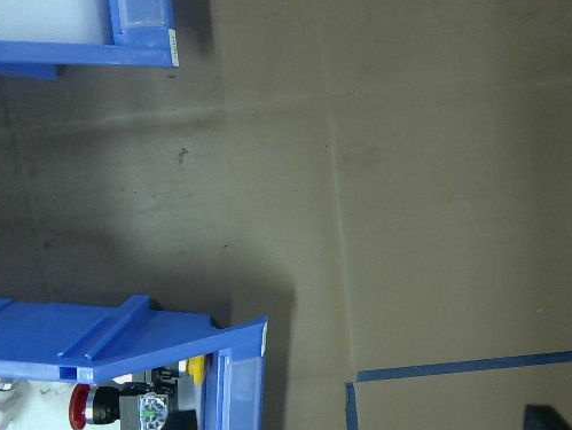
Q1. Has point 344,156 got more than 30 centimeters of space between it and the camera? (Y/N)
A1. Y

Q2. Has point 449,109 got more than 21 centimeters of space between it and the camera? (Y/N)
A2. Y

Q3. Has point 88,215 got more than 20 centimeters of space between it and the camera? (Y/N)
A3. Y

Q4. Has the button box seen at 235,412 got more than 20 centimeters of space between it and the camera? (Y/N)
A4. Y

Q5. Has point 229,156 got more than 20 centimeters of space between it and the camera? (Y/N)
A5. Y

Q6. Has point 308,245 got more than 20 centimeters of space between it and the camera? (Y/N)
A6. Y

